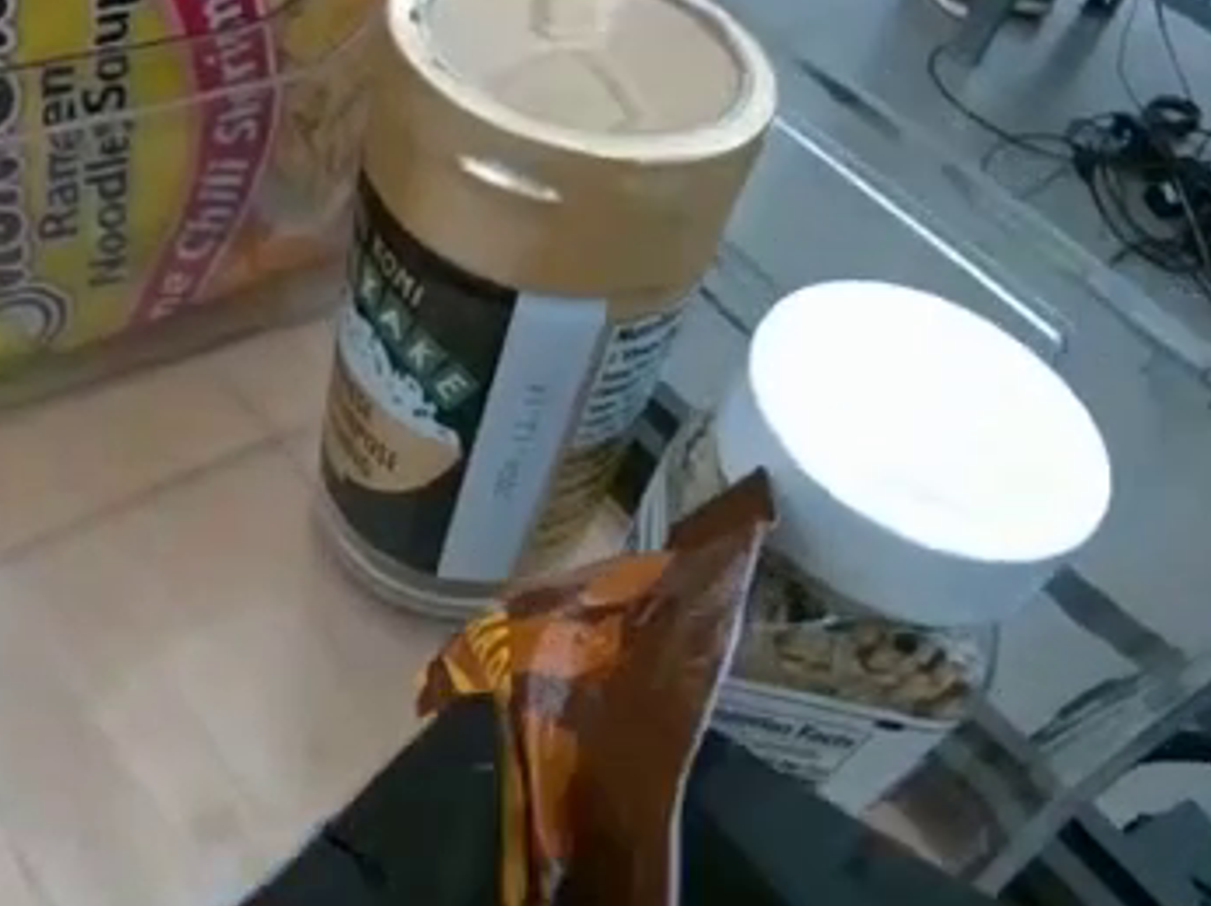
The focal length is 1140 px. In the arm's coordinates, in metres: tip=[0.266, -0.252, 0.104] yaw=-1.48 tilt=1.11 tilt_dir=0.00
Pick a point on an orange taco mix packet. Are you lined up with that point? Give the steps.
Orange taco mix packet: pixel (586, 823)
Going straight down, the gripper lands at: (552, 732)
Error right in the picture ≈ -0.002 m
Error up in the picture ≈ -0.017 m
Picture right, in the arm's axes = (cos(yaw), sin(yaw)) = (cos(-1.48), sin(-1.48)) = (0.091, -0.996)
Picture up, in the arm's axes = (-sin(yaw), cos(yaw)) = (0.996, 0.091)
Move = error right × picture right + error up × picture up = -0.002 × (0.091, -0.996) + (-0.017) × (0.996, 0.091) = (-0.017, 0.000) m
New position = tip + move = (0.266, -0.252) + (-0.017, 0.000) = (0.249, -0.252) m
Length of the move = √((-0.017)² + 0.000²) = 0.017 m
Lined up (within 0.02 m)? 0.017 < 0.02, so yes
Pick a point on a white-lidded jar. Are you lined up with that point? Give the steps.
White-lidded jar: pixel (897, 536)
Going straight down, the gripper lands at: (552, 732)
Error right in the picture ≈ 0.036 m
Error up in the picture ≈ 0.021 m
Picture right, in the arm's axes = (cos(yaw), sin(yaw)) = (cos(-1.48), sin(-1.48)) = (0.091, -0.996)
Picture up, in the arm's axes = (-sin(yaw), cos(yaw)) = (0.996, 0.091)
Move = error right × picture right + error up × picture up = 0.036 × (0.091, -0.996) + 0.021 × (0.996, 0.091) = (0.024, -0.034) m
New position = tip + move = (0.266, -0.252) + (0.024, -0.034) = (0.290, -0.286) m
Length of the move = √(0.024² + (-0.034)²) = 0.042 m
Lined up (within 0.02 m)? 0.042 ≥ 0.02, so no
